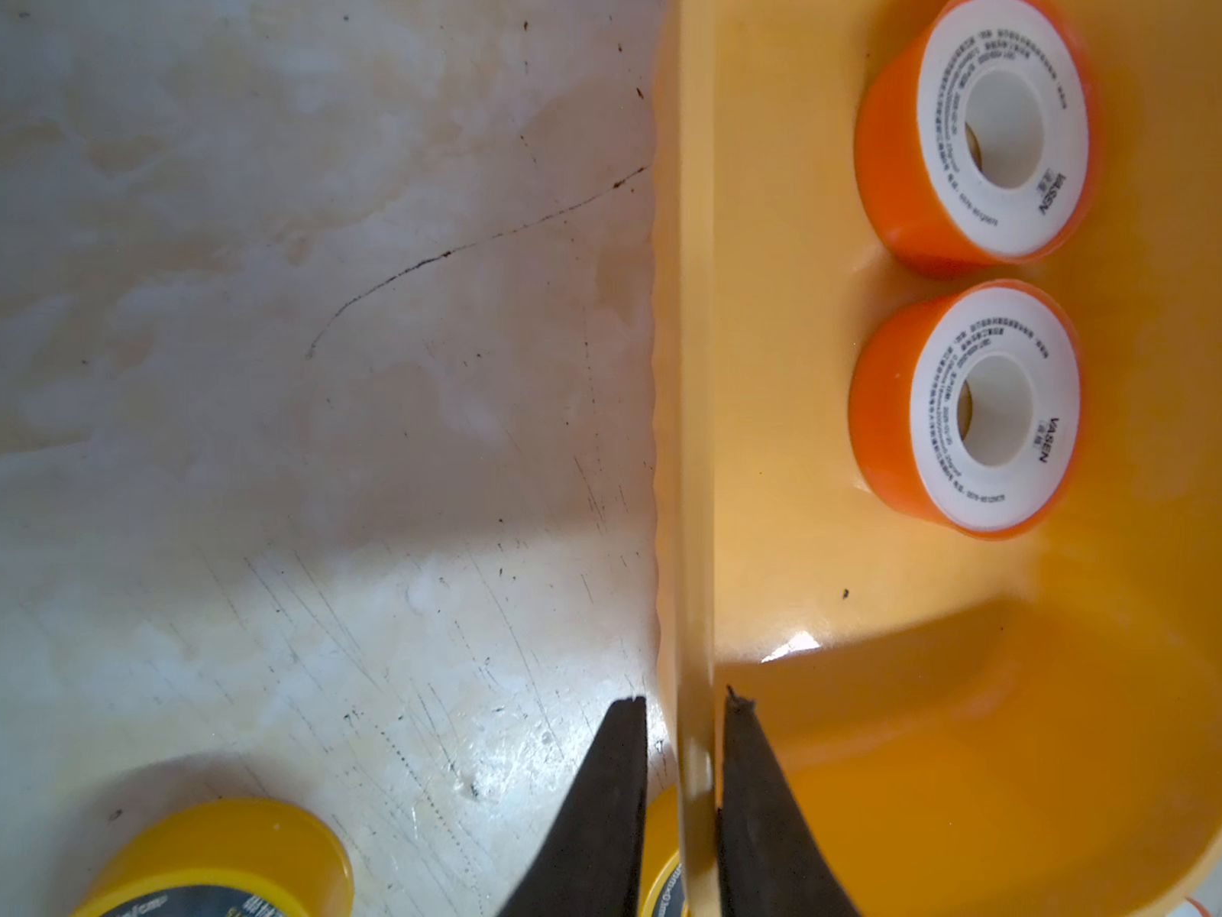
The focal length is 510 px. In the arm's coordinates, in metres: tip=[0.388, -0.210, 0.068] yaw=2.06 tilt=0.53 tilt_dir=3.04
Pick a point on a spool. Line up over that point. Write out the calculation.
Spool: at (1005, 46)
Where the gripper would land: (671, 734)
Gap right in the picture: about 0.108 m
Gap up in the picture: about 0.153 m
Picture right, in the arm's axes = (cos(yaw), sin(yaw)) = (cos(2.06), sin(2.06)) = (-0.470, 0.883)
Picture up, in the arm's axes = (-sin(yaw), cos(yaw)) = (-0.883, -0.470)
Move = gap right * picture right + gap up * picture up = 0.108 * (-0.470, 0.883) + 0.153 * (-0.883, -0.470) = (-0.186, 0.023) m
Target = tip + move = (0.388, -0.210) + (-0.186, 0.023) = (0.202, -0.187) m
Distance to move = sqrt((-0.186)^2 + 0.023^2) = 0.187 m
Lined up before moving (within 0.02 m)? 0.187 >= 0.02, so no
